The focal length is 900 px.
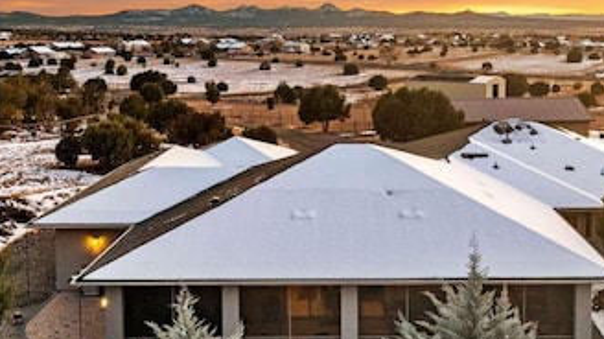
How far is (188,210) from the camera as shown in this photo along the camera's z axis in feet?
74.2

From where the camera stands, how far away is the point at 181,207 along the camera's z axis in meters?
24.4

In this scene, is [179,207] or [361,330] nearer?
[361,330]

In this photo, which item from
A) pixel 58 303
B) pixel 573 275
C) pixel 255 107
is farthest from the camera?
pixel 255 107

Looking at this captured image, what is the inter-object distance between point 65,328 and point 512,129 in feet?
68.8

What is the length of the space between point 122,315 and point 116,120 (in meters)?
28.1

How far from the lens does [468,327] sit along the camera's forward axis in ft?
39.1

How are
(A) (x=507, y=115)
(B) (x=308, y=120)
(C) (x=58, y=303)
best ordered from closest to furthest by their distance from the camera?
(C) (x=58, y=303)
(A) (x=507, y=115)
(B) (x=308, y=120)

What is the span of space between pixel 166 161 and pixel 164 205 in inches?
168

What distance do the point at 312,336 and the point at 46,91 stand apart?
50095 mm

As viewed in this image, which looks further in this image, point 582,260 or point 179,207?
point 179,207

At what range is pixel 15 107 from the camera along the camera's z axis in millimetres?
59286

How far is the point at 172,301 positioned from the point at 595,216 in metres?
14.7

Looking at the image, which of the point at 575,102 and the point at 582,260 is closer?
the point at 582,260

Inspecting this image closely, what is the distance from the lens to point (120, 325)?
18.8 metres

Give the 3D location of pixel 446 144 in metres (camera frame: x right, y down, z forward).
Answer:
(6.05, -1.04, 37.28)

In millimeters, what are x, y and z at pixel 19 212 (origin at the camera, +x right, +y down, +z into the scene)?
(-10258, 1590, 33456)

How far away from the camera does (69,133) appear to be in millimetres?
50533

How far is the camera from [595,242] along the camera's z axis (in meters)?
27.7

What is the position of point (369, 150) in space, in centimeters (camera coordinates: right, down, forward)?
(172, -49, 2288)

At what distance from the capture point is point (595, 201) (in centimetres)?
2727

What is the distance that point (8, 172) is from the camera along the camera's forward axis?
139ft

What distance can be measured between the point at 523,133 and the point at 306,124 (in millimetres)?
29165
